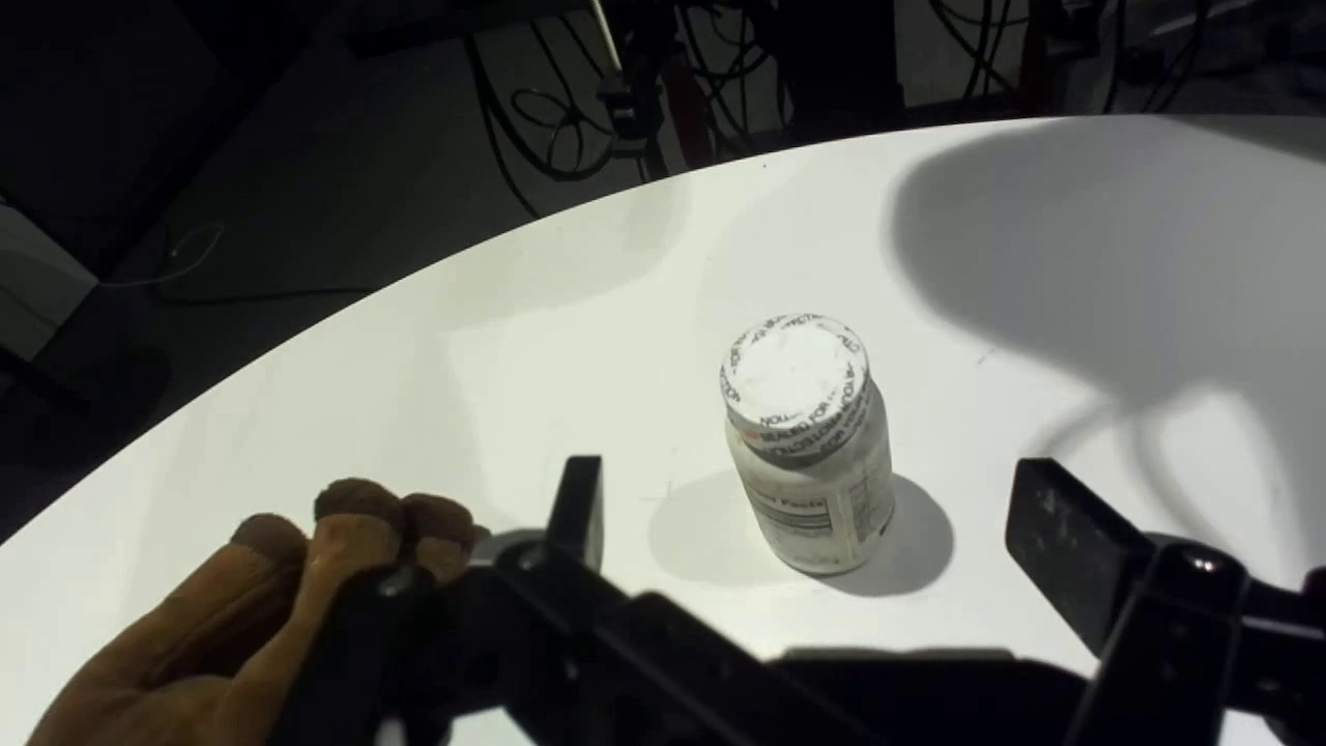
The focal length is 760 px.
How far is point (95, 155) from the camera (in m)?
2.089
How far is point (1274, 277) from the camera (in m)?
0.274
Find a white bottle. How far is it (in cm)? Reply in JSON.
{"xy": [813, 482], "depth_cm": 20.6}
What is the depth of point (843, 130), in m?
0.565
